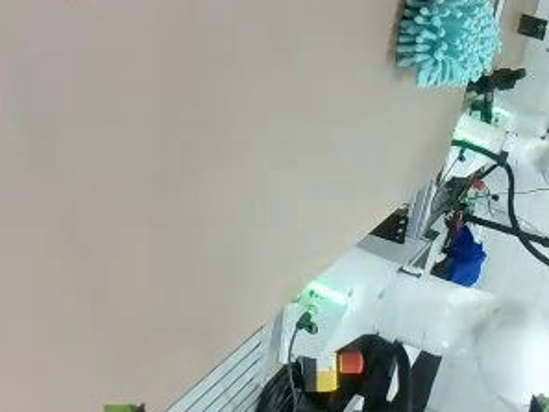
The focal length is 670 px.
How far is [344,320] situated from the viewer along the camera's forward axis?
982mm

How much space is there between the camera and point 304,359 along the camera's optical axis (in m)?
1.11

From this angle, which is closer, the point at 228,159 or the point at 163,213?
the point at 163,213

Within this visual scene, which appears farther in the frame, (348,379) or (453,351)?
(348,379)

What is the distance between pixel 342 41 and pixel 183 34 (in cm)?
20.1

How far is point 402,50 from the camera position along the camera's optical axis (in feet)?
1.94

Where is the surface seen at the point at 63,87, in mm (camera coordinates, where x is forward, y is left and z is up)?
(235, 77, 43)

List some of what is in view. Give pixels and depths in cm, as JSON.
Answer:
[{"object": "duster", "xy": [448, 24], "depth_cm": 58.0}]

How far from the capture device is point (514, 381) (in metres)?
0.83

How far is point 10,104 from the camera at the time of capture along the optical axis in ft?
0.70

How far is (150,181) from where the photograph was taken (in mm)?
307

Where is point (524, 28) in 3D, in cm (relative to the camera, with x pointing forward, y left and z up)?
(243.6, -96.1, 70.3)

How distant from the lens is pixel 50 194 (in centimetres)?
24.7

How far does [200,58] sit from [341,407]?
113.7 centimetres

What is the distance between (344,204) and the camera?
0.60m

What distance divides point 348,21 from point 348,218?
0.22 meters

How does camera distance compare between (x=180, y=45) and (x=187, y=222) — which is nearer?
(x=180, y=45)

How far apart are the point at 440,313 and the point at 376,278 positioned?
10.6 cm
